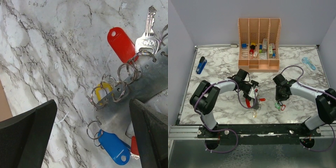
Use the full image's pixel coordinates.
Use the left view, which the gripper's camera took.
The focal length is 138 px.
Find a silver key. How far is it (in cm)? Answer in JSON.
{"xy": [146, 33], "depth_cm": 14.8}
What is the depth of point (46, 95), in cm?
21.9
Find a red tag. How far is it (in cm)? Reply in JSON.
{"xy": [121, 43], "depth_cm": 15.9}
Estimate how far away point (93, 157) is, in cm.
18.4
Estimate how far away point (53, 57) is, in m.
0.209
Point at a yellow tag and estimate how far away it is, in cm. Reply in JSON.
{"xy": [102, 93], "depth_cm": 17.4}
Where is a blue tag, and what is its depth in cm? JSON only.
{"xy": [114, 147], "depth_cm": 16.2}
